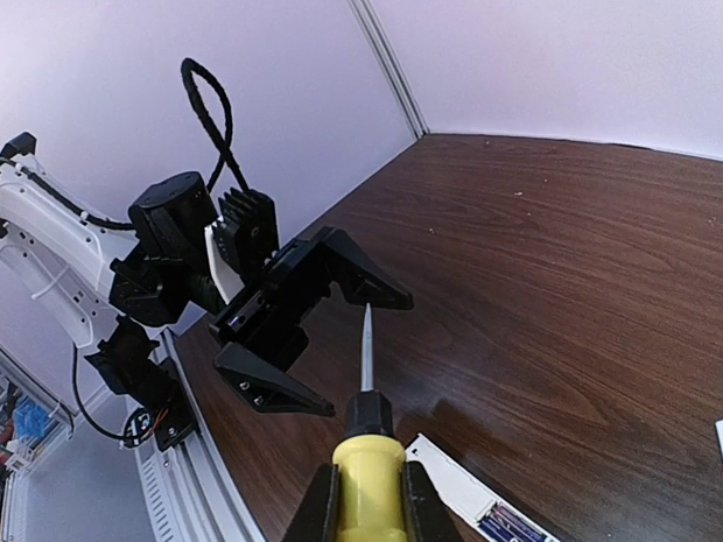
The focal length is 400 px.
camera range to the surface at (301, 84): 0.745 m
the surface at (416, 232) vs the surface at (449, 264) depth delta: 0.085 m
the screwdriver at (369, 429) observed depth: 0.095 m
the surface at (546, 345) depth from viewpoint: 0.340 m
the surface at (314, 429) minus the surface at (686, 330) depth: 0.118 m
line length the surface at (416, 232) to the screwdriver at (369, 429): 0.500 m
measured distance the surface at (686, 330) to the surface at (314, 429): 0.378 m
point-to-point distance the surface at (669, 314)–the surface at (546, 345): 0.129 m
